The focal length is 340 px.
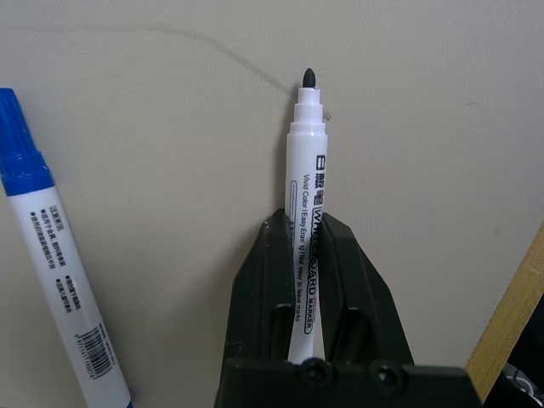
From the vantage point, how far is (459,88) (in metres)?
0.13

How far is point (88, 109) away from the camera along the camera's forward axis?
0.12m

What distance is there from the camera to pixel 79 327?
0.419 feet

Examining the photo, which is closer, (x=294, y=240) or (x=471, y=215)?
(x=294, y=240)

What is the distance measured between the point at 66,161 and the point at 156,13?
0.203 feet

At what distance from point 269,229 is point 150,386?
0.321 feet

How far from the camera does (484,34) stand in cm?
12.6

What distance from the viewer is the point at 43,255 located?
0.385 feet

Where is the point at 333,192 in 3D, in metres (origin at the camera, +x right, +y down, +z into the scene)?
(0.025, -0.006, 0.135)

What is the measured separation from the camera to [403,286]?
5.87 inches

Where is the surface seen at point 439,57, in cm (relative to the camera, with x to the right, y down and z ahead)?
(6.4, -5.7, 12.6)

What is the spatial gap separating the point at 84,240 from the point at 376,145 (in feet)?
0.40

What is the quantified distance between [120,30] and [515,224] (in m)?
0.18

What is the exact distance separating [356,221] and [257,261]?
0.06m

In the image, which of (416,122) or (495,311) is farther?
(495,311)

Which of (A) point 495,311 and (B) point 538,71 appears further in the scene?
(A) point 495,311

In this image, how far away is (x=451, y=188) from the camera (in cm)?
14.0

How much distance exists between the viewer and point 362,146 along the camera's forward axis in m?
0.13

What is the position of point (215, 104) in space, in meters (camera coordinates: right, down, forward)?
(-0.021, -0.038, 0.122)

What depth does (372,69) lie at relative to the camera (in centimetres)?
12.5

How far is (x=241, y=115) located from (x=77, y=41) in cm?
6.0
